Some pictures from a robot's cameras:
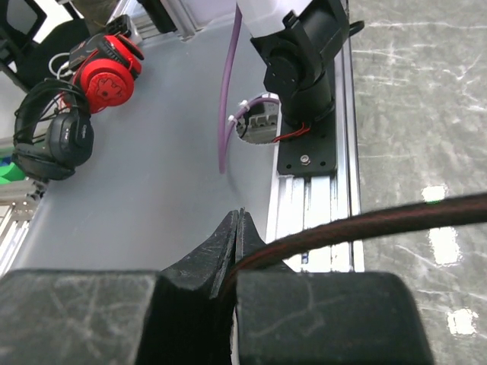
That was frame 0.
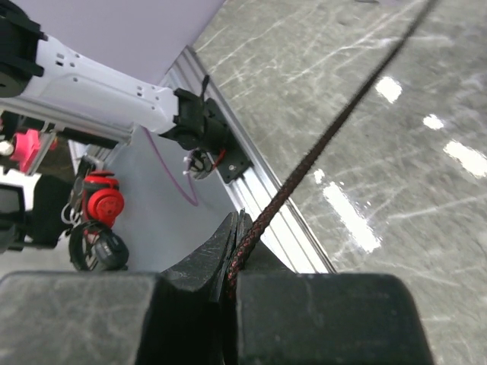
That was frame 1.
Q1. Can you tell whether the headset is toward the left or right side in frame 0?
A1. Left.

